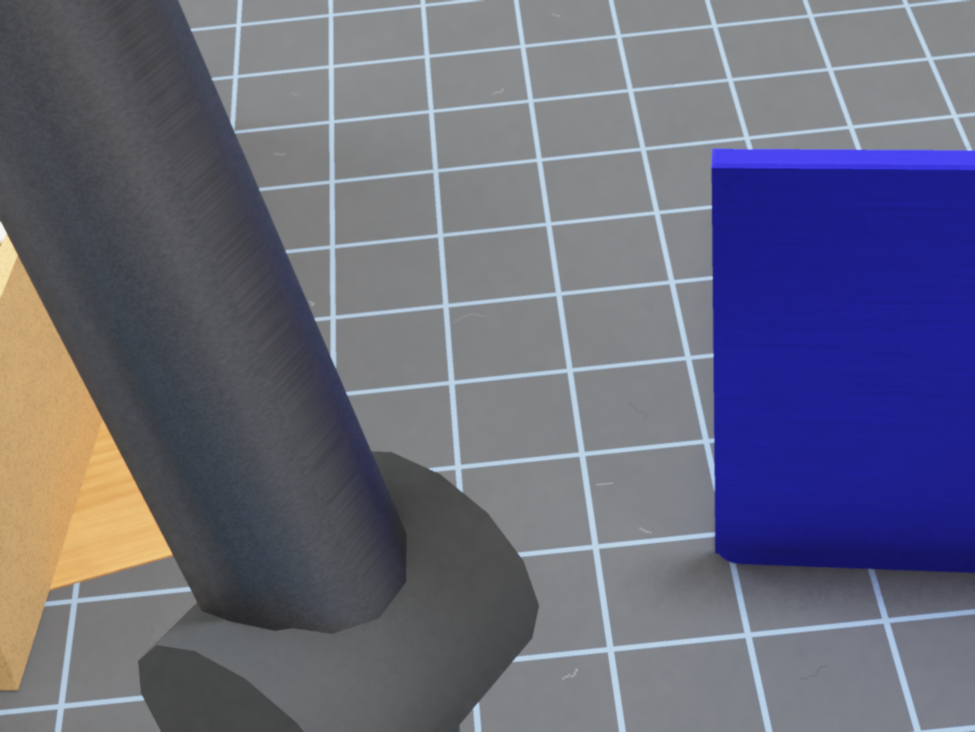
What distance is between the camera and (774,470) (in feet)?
2.265

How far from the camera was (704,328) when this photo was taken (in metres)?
0.849

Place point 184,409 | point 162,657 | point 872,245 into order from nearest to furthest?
point 184,409, point 162,657, point 872,245

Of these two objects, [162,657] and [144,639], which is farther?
[144,639]

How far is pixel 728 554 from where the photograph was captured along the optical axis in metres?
0.741

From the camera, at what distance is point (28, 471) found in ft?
2.433

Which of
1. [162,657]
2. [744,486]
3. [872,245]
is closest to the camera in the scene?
[162,657]

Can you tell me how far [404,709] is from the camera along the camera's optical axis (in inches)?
17.76

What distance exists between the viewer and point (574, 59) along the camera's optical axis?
3.339ft

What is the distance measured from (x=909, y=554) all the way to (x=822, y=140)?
289mm

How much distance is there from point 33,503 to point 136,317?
37.1cm

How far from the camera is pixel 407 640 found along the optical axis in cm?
45.4

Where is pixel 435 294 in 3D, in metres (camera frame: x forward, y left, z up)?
(0.882, 0.024, 0.033)

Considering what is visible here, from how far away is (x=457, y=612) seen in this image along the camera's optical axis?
464mm

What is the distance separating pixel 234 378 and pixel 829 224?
0.242m

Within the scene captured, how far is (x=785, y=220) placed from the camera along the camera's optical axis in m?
0.584

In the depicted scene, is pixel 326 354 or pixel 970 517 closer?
pixel 326 354

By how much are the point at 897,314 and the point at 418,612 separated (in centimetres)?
23.0

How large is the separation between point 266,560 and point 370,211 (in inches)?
20.27

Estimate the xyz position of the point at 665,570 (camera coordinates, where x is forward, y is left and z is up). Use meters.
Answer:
(0.746, -0.070, -0.081)

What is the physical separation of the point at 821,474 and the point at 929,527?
0.173 ft

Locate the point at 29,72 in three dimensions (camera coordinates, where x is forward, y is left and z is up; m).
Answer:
(0.367, 0.089, 0.057)
